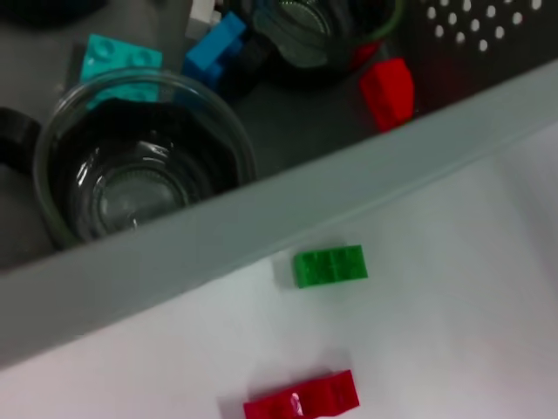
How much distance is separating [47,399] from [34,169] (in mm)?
89

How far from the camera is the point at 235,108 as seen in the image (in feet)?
0.819

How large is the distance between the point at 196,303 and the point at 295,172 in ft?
0.512

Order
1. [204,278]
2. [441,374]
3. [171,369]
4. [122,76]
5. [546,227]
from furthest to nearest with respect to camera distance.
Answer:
[546,227]
[441,374]
[171,369]
[122,76]
[204,278]

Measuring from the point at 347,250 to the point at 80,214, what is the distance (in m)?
0.116

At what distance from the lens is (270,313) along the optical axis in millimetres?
235

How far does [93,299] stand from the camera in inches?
2.68

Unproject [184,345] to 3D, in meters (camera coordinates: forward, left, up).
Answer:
(0.220, 0.037, -0.055)

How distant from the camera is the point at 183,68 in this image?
21.9 centimetres

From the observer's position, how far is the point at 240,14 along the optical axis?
231 millimetres

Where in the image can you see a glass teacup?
[132,171]

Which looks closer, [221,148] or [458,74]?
[221,148]

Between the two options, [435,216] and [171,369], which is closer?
[171,369]

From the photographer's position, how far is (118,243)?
0.070 m

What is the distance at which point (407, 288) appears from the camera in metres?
0.260

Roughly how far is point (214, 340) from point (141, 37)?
0.454 feet

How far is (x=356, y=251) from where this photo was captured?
0.806 ft

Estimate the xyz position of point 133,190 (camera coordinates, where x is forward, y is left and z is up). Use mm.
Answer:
(219, 57, 9)
